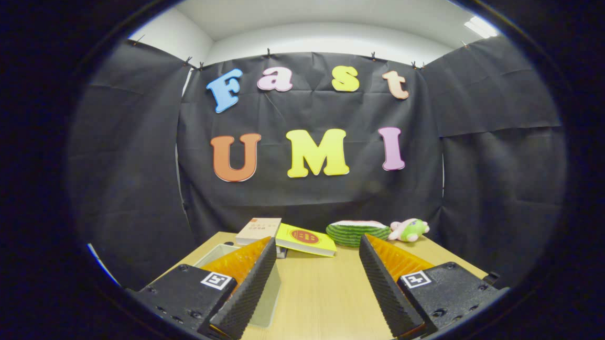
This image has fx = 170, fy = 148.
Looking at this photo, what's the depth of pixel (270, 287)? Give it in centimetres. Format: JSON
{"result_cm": 36.6}
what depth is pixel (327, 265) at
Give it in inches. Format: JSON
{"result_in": 22.6}
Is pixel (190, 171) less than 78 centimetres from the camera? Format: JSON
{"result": false}
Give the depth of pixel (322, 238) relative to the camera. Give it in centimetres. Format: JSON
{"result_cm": 75.9}
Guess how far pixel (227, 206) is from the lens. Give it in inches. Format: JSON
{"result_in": 39.6}
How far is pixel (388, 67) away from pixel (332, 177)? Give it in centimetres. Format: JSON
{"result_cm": 111.2}
